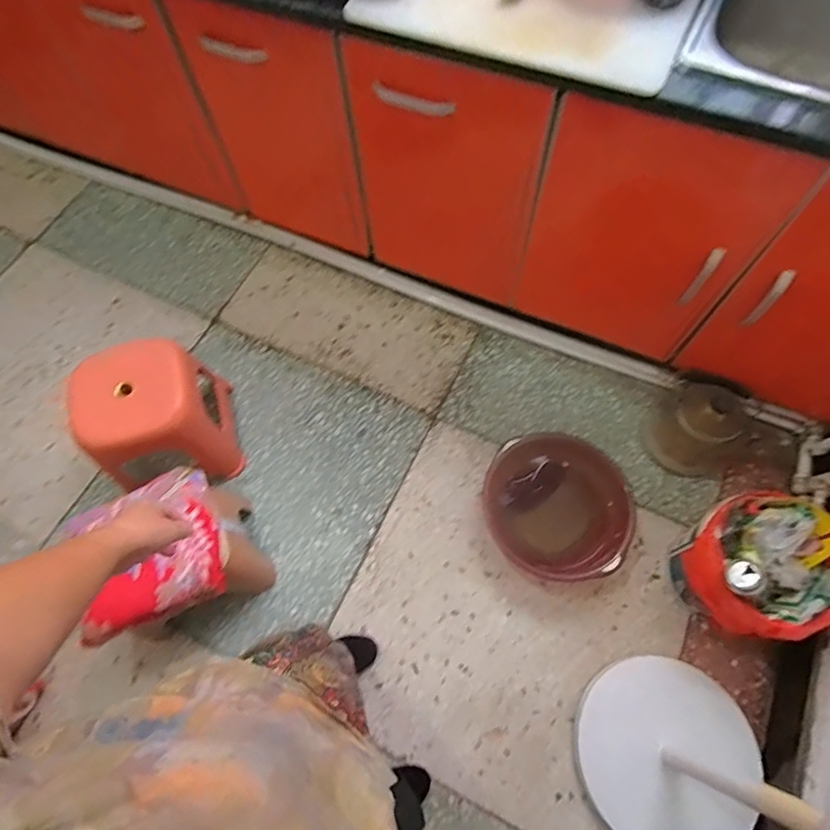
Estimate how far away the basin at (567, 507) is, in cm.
122.7
